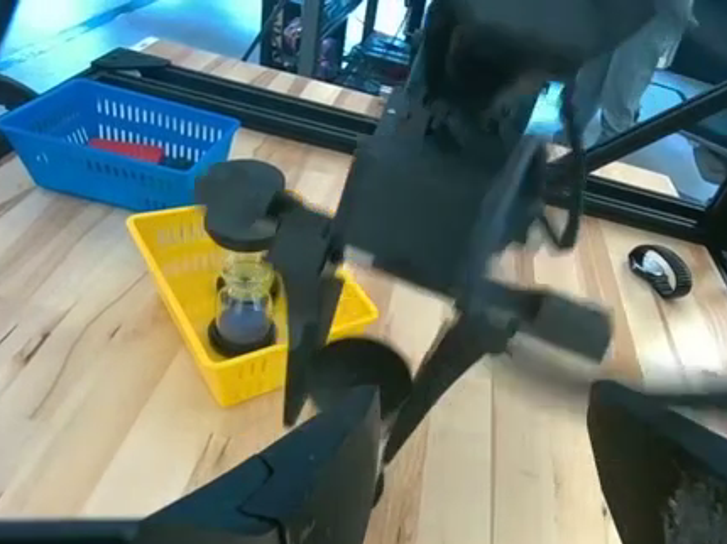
<question>Do we move right or left to line up with the yellow tray near (180, 252)?</question>
<answer>Left.</answer>
<question>What's the distance to the yellow tray near (180, 252) from the camera position (cm)?</question>
<answer>Approx. 39.4 cm.</answer>
